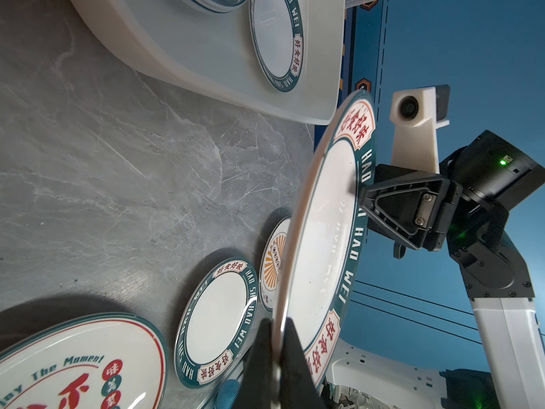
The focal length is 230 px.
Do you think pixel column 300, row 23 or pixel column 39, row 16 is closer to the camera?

pixel column 39, row 16

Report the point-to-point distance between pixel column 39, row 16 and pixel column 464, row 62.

28.2 inches

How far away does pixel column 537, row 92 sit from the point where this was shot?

18.1 inches

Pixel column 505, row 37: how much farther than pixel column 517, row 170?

9.6 inches

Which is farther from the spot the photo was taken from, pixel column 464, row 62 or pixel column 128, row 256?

pixel column 464, row 62

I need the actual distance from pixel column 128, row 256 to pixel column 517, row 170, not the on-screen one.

15.9 inches

